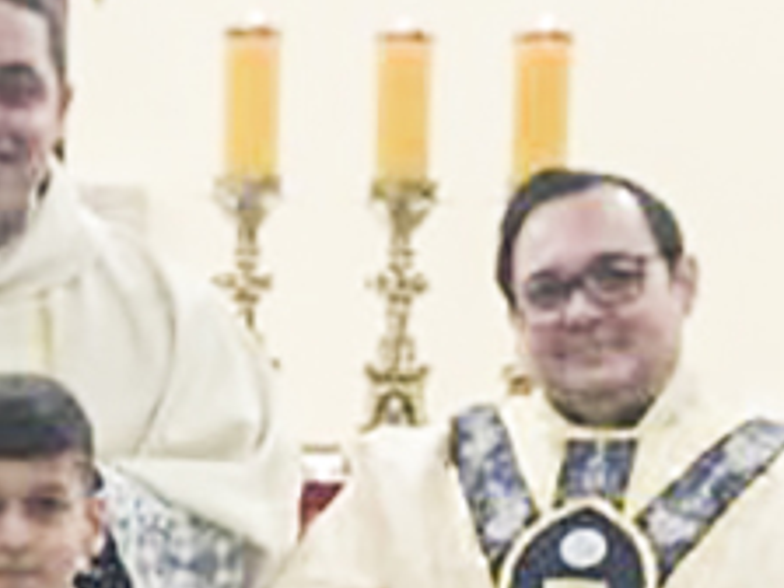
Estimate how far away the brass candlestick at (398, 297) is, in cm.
493.8
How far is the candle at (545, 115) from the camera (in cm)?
485.9
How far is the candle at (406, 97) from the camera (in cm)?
486.7
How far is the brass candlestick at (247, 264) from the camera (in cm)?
490.2
